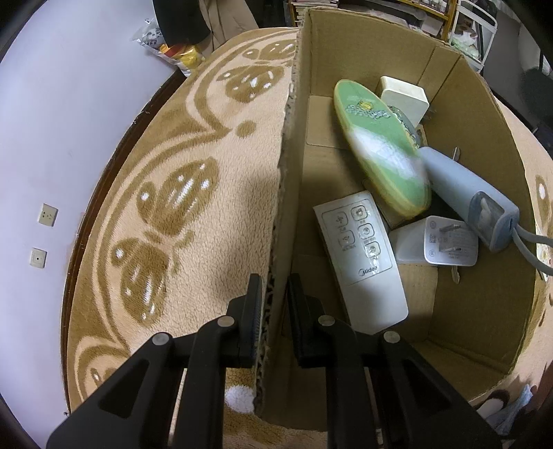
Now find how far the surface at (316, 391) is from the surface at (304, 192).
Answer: 16.2 centimeters
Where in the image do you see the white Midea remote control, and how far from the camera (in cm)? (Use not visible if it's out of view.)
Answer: (359, 256), 14.2 centimeters
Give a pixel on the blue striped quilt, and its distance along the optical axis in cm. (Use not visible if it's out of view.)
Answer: not visible
